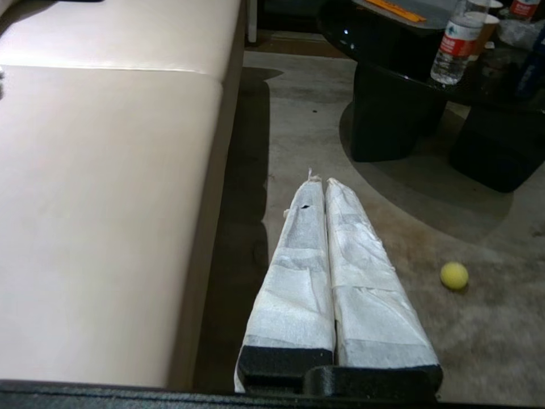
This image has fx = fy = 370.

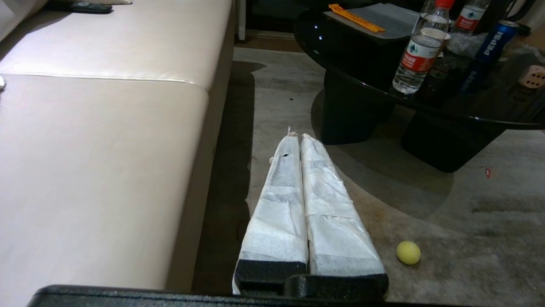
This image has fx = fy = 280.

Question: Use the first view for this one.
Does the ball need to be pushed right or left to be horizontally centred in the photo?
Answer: Left

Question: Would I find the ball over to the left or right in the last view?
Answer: Right

